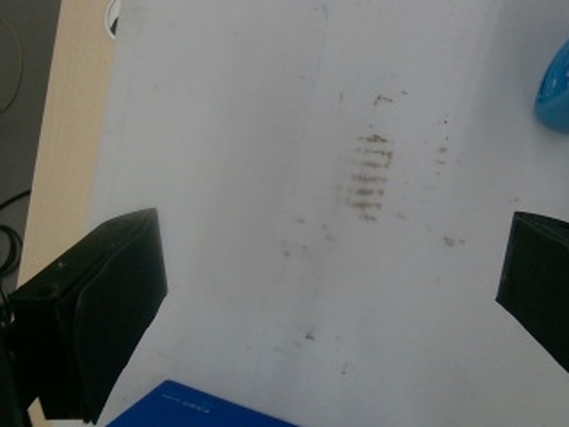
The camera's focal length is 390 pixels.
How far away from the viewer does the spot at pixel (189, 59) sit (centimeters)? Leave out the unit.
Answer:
35.9
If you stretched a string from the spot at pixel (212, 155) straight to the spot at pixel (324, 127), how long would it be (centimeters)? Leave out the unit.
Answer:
10.6
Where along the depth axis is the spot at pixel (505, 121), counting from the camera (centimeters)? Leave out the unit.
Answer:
29.9
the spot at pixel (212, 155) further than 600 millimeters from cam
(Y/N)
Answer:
N.
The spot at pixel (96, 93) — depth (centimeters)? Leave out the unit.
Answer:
40.0
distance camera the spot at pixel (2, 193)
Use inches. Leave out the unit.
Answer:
48.2
